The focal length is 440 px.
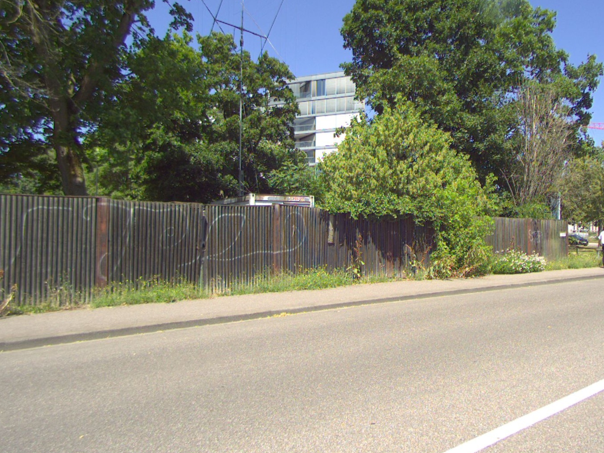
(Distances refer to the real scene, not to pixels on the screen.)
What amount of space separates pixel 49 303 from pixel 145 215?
2322mm

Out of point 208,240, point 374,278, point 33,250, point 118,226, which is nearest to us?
point 33,250

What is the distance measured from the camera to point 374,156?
1666 cm

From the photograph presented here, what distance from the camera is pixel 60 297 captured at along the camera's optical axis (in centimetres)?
851

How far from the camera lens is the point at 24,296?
8.22 metres

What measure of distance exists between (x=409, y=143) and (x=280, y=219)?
8.25 meters

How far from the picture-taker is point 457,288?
1110 centimetres

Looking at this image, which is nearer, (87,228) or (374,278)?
(87,228)

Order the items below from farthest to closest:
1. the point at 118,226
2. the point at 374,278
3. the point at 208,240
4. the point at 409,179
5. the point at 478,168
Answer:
the point at 478,168 > the point at 409,179 > the point at 374,278 > the point at 208,240 > the point at 118,226

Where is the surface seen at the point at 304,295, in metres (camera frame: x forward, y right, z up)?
(9.53, 0.08, -1.43)

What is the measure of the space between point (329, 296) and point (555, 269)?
10.8 metres

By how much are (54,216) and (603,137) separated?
39.9 metres

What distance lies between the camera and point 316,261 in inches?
465

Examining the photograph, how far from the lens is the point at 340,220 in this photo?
12.3 metres

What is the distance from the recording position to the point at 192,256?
9.97m

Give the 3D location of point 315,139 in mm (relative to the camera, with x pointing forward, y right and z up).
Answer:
(79785, 2647, 15289)

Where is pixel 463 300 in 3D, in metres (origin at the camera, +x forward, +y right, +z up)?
(9.30, 3.51, -1.54)

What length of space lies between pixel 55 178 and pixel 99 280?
1372 cm

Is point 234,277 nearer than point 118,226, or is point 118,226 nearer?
point 118,226

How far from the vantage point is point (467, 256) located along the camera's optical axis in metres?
13.9

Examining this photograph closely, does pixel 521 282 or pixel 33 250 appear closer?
pixel 33 250

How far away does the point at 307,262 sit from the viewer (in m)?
11.7

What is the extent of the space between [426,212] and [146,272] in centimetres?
864
